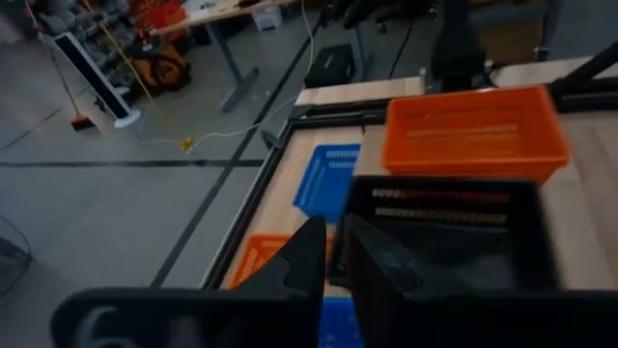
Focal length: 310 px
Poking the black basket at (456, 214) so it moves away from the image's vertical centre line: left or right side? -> Left
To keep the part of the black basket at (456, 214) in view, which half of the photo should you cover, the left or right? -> Left
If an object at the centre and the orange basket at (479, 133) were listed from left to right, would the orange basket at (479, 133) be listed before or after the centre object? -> After
